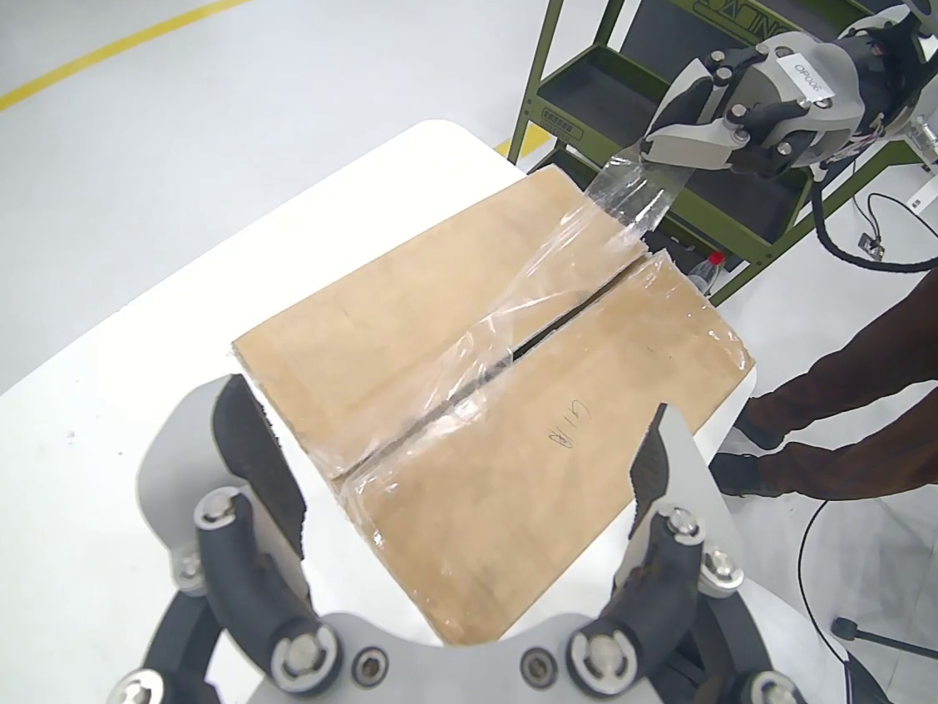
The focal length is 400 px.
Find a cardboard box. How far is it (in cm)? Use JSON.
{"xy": [478, 473], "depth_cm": 24.3}
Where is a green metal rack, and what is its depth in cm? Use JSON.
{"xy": [596, 104], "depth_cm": 95.5}
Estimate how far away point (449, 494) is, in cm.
23.6
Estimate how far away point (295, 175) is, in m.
1.306
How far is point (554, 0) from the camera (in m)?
0.712
